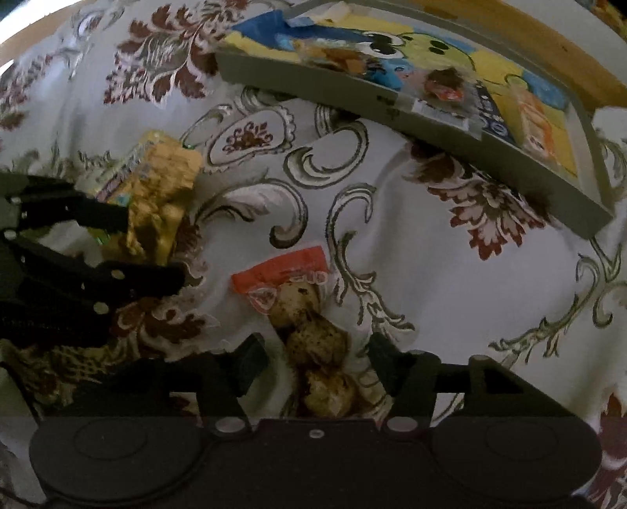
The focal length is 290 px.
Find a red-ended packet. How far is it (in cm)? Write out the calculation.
Pixel: (260, 283)
Edge pixels: (247, 295), (326, 262)
Apparent span = √((326 − 247)² + (295 − 262)²) = 86 px
Physical span ≈ 5.1 cm
Depth = focal length × physical span ÷ apparent span = 290 × 5.1 ÷ 86 = 17.2 cm
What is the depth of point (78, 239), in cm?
17.4
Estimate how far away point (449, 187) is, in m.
0.173
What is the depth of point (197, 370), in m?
0.080
